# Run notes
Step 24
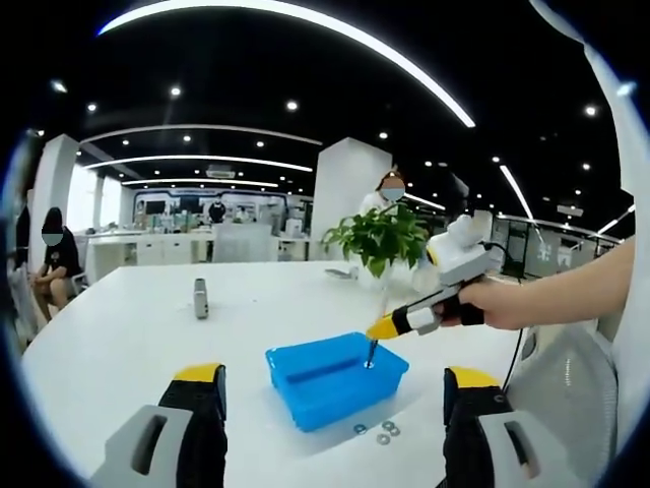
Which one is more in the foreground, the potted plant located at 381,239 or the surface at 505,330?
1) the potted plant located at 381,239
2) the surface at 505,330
2)
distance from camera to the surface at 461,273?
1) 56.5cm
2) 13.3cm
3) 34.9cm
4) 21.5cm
4)
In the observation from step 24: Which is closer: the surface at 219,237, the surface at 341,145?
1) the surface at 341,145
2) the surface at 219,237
2)
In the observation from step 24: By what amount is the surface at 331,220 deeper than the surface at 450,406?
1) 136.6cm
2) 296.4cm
2)
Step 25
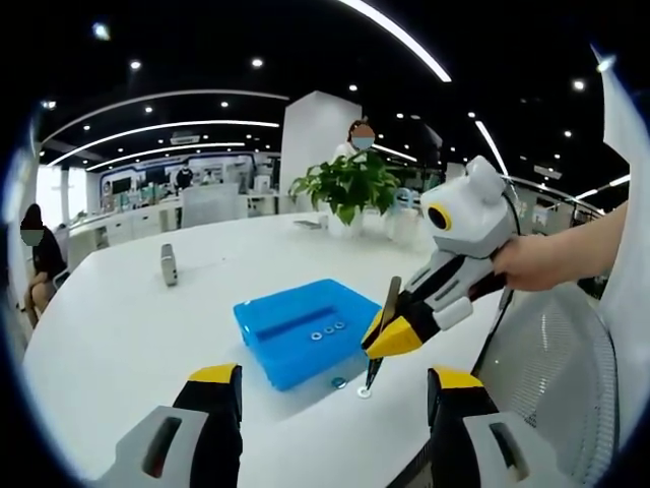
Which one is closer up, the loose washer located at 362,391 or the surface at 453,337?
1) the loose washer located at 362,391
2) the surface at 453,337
1)
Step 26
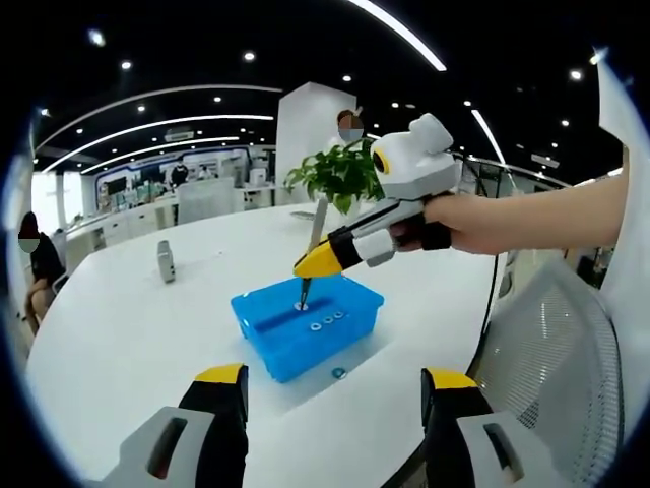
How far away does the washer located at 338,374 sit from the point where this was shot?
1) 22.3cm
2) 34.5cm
1)
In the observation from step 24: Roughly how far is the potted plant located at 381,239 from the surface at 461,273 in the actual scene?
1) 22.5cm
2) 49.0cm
2)
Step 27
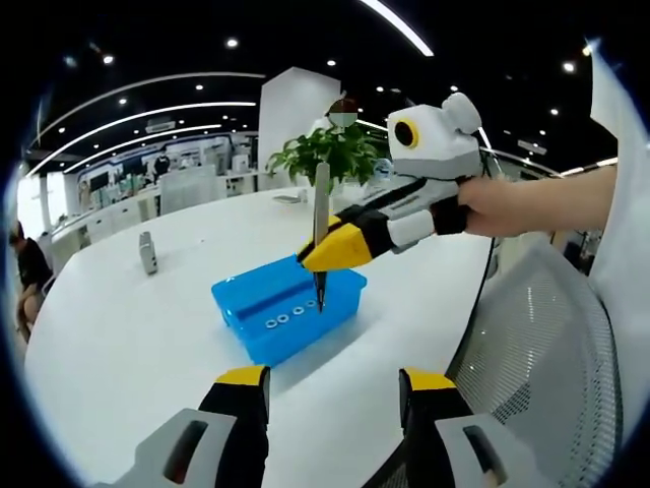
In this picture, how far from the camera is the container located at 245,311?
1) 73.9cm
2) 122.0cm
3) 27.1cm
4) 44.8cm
3)
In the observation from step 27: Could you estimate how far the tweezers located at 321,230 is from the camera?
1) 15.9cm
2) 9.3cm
1)
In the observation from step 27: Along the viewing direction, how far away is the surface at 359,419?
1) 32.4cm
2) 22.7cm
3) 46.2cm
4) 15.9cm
4)
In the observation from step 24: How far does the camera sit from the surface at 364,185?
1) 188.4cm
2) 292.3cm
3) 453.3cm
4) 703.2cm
2)
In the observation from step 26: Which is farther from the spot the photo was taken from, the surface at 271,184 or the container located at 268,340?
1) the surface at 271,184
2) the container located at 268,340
1)
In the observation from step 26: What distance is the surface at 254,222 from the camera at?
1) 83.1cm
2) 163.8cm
1)
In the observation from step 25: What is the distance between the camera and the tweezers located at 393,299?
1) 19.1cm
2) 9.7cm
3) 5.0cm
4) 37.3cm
1)
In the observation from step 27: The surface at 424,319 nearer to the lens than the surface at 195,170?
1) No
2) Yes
2)
